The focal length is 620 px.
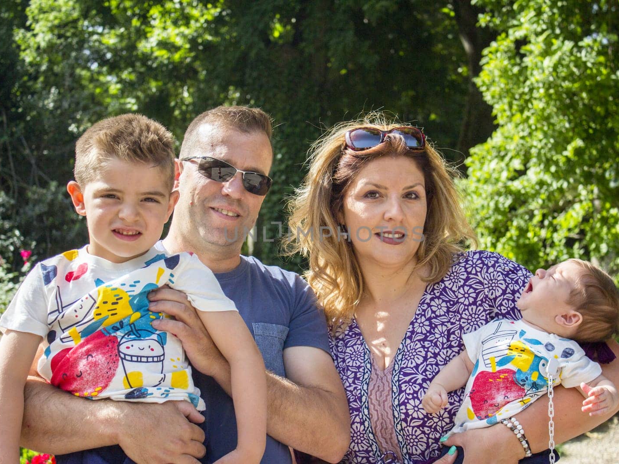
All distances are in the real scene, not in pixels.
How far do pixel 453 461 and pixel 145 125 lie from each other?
5.32ft

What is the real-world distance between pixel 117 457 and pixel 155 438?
0.17 meters

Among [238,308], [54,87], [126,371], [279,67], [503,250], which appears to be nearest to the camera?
[126,371]

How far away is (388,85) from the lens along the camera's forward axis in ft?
33.4

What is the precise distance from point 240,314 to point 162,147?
775mm

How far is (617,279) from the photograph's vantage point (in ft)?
18.0

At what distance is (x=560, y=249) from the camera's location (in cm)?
572

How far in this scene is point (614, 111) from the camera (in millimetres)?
5134

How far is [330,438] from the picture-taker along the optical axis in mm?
2313

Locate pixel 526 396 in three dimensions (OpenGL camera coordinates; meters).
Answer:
(0.80, -0.61, -2.26)

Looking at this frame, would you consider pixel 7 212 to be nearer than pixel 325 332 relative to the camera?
No

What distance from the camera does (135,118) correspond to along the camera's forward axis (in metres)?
2.10

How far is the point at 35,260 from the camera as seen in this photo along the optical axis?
32.0ft

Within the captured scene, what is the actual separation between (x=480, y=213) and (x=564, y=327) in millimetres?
3590

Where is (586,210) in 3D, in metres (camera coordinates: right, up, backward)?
(2.46, 0.19, -5.44)

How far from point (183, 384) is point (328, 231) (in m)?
1.19

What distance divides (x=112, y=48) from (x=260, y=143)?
9.42m

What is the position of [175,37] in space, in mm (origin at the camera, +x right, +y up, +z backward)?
(-2150, 3132, -10025)

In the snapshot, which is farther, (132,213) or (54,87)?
(54,87)

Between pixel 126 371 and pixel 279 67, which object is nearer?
pixel 126 371

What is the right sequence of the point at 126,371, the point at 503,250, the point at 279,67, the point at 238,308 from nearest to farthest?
1. the point at 126,371
2. the point at 238,308
3. the point at 503,250
4. the point at 279,67

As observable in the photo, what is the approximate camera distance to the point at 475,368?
2348 mm

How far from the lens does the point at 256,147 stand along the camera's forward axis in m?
2.63
